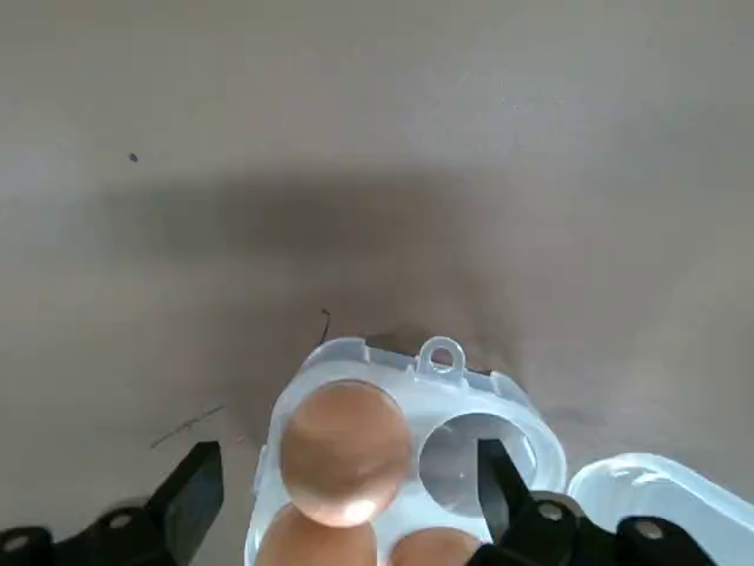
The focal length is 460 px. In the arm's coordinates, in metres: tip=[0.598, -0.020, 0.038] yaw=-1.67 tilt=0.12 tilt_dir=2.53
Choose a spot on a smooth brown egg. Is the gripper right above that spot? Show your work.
Smooth brown egg: pixel (344, 451)
Going straight down, the gripper lands at: (353, 444)
Gap right in the picture: about -0.001 m
Gap up in the picture: about 0.009 m
Picture right, in the arm's axes = (cos(yaw), sin(yaw)) = (cos(-1.67), sin(-1.67)) = (-0.099, -0.995)
Picture up, in the arm's axes = (-sin(yaw), cos(yaw)) = (0.995, -0.099)
Move = gap right * picture right + gap up * picture up = -0.001 * (-0.099, -0.995) + 0.009 * (0.995, -0.099) = (0.009, 0.000) m
Goal = tip + move = (0.598, -0.020) + (0.009, 0.000) = (0.607, -0.020) m
Distance to move = sqrt(0.009^2 + 0.000^2) = 0.009 m
Lined up (within 0.02 m)? 0.009 < 0.02, so yes
